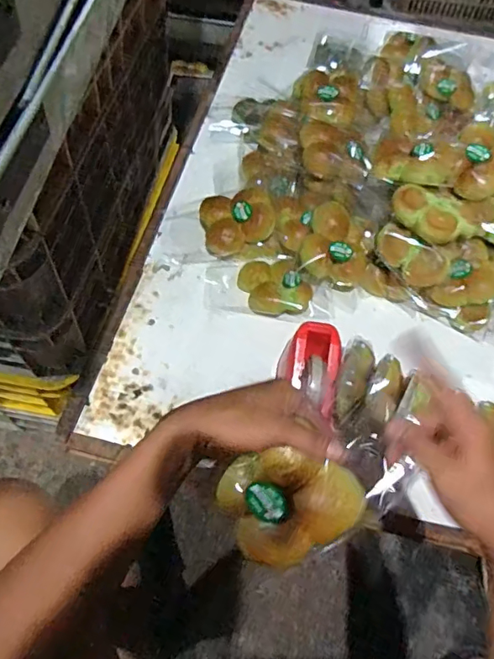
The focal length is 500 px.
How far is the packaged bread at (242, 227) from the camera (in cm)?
83.0
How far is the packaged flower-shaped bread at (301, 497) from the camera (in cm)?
43.1
